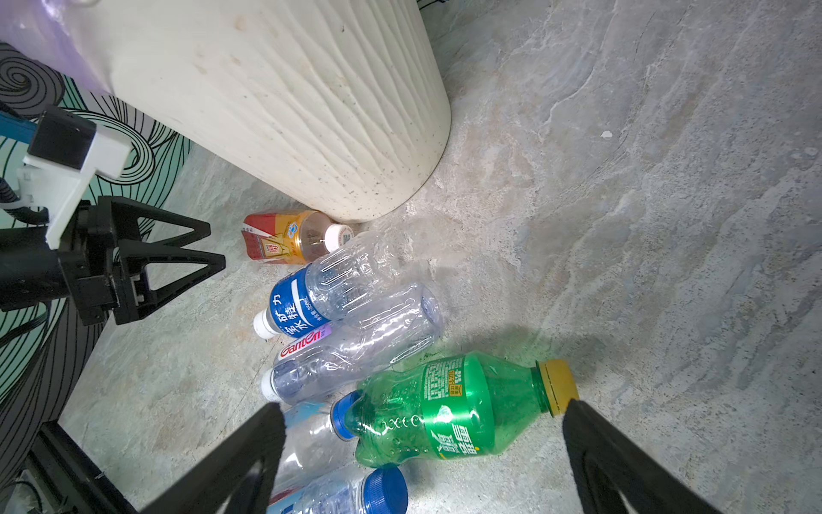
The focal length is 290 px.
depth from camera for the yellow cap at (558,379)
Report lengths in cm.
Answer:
approximately 17.7 cm
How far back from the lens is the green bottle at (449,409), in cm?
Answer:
approximately 18.0 cm
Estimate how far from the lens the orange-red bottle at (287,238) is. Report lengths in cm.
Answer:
approximately 31.7 cm
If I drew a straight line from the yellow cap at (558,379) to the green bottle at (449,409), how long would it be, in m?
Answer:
approximately 0.068 m
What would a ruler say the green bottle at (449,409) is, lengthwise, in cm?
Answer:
approximately 15.8 cm
